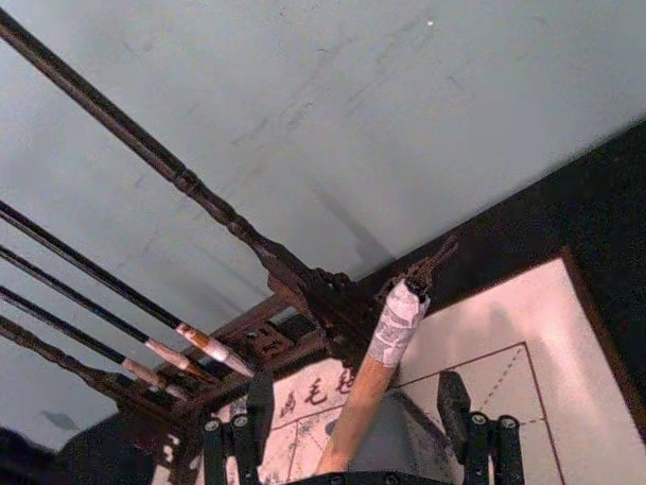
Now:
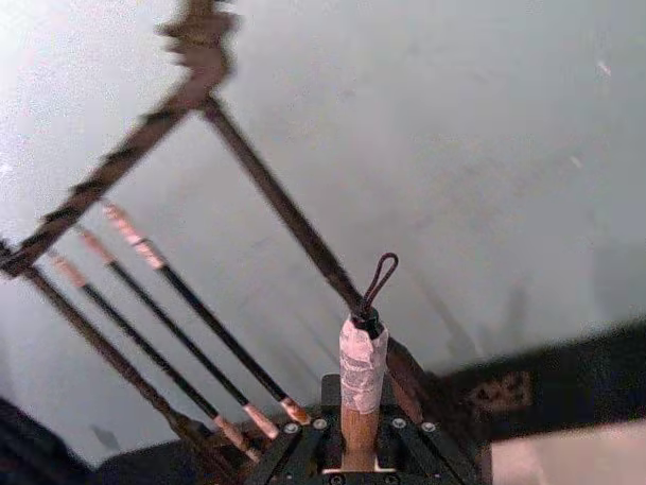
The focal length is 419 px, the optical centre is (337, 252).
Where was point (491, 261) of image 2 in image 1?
[374, 150]
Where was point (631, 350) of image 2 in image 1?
[517, 212]
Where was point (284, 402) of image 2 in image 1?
[180, 329]
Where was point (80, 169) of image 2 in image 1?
out of view
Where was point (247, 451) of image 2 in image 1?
[167, 388]
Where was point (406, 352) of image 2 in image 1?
[284, 250]
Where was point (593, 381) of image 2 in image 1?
[486, 249]
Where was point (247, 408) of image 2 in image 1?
[148, 343]
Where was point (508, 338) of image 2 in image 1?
[410, 227]
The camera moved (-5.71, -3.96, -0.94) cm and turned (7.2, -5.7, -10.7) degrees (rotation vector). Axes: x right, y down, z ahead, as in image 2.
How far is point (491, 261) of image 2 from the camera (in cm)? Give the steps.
In image 1: (374, 150)
Lens distortion: small
Without the rotation = (374, 150) rotated by (-7.2, 5.7, 10.7) degrees = (429, 215)
Parallax in x = 429 − 491 = -62 px
Pixels from centre = 429 − 337 = 92 px
Depth = (focal length × move right − pixels from centre × move ahead) ÷ parallax = (419 × (-5.71) − 92 × (-0.94)) ÷ (-62) = (-2392.49 − (-86.48)) ÷ (-62) = -2306.01 ÷ (-62) = 37.2 cm
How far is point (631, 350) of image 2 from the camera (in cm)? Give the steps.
In image 1: (517, 212)
Lens distortion: small
Without the rotation = (517, 212) rotated by (-7.2, 5.7, 10.7) degrees = (568, 304)
Parallax in x = 568 − 631 = -63 px
Pixels from centre = 568 − 337 = 231 px
Depth = (focal length × move right − pixels from centre × move ahead) ÷ parallax = (419 × (-5.71) − 231 × (-0.94)) ÷ (-63) = (-2392.49 − (-217.14)) ÷ (-63) = -2175.35 ÷ (-63) = 34.5 cm
